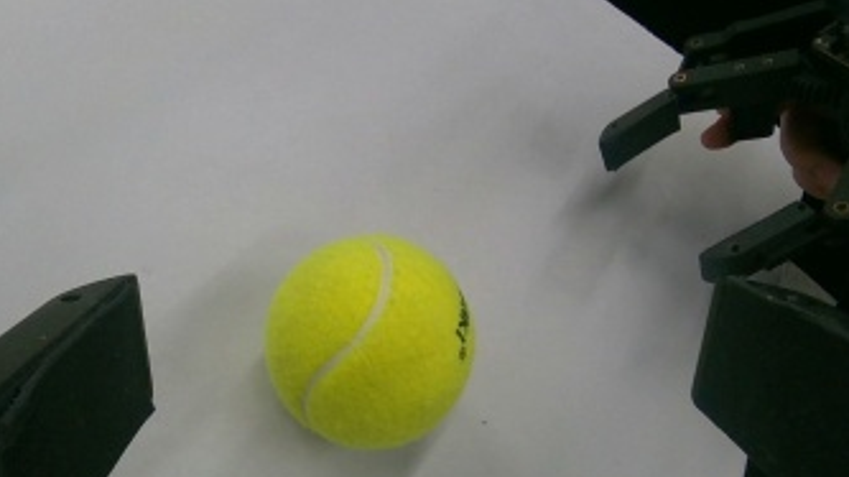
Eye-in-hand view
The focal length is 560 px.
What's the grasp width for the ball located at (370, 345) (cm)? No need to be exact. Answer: 6cm.
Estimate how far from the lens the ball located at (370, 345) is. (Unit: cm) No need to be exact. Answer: 15cm.
